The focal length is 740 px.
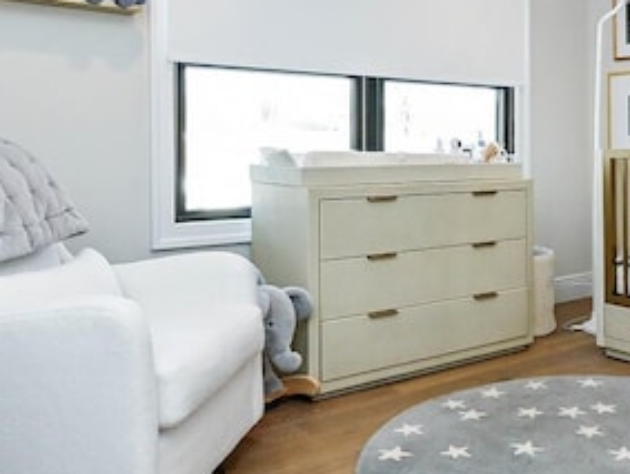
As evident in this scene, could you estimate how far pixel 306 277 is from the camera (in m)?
2.71

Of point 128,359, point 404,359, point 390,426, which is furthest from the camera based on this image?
point 404,359

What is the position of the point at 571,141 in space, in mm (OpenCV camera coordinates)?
(1451, -545, 3995)

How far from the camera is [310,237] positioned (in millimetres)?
2688

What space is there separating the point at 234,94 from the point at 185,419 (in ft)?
5.70

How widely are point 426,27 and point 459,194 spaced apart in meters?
0.96

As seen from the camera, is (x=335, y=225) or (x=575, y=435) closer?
(x=575, y=435)

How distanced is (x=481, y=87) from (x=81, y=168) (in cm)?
202

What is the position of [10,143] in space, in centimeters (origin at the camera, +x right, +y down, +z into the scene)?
(-88, -28, 237)

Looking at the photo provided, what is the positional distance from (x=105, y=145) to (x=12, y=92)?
341mm

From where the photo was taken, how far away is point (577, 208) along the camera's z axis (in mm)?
4066

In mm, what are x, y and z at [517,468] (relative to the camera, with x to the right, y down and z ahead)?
(566, 645, 2022)

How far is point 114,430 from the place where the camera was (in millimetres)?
1616

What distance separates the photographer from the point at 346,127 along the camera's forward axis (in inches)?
134

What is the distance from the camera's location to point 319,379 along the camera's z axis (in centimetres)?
275

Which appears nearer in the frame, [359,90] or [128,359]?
[128,359]

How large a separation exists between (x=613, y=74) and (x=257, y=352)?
2719 mm

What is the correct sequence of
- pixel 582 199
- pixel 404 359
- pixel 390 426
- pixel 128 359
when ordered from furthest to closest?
pixel 582 199 > pixel 404 359 > pixel 390 426 > pixel 128 359

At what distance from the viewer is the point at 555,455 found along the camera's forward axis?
6.85ft

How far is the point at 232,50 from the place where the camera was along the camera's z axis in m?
3.02

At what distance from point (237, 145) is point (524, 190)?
4.12ft

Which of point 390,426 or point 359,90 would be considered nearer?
point 390,426

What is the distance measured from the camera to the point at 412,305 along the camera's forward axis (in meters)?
2.92
